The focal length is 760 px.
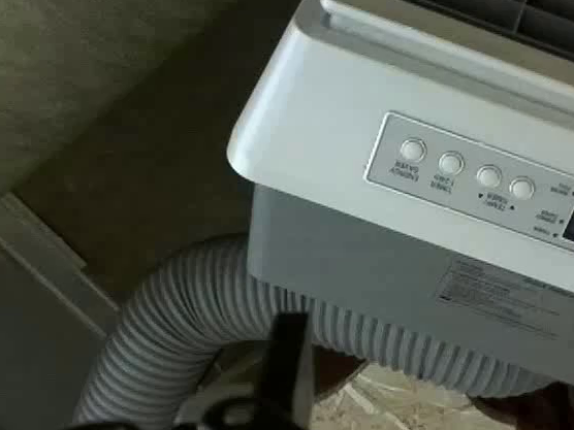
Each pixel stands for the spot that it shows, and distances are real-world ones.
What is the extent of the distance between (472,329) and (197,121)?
3.128 ft

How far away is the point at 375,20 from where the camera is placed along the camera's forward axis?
1.507 ft

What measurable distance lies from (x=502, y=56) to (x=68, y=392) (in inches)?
49.35

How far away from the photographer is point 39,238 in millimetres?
1603

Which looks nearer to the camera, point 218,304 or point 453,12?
point 453,12

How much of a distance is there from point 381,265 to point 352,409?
1.471 feet

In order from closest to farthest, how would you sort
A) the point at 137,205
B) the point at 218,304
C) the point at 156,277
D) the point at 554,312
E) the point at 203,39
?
the point at 554,312 < the point at 218,304 < the point at 156,277 < the point at 203,39 < the point at 137,205

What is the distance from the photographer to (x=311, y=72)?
1.532 feet

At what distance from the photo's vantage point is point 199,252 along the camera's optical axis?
89.0 centimetres

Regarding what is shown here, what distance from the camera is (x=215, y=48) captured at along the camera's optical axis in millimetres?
1359

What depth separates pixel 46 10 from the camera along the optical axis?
62.7 centimetres

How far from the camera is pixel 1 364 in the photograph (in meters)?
1.436

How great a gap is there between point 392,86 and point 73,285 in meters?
1.284

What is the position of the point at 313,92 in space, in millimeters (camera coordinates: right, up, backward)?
(17, 76, -470)

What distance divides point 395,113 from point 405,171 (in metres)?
0.038

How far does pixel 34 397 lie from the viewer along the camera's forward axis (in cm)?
144.2

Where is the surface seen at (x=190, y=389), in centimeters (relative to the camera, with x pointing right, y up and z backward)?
(-11.8, -21.6, -95.1)

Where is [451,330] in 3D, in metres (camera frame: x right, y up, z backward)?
(0.129, -0.090, -0.579)

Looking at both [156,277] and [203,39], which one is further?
[203,39]

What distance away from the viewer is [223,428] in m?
0.112

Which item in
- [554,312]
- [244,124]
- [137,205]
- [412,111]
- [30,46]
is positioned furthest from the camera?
[137,205]

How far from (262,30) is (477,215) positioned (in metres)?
0.917

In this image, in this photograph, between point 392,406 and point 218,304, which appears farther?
point 392,406
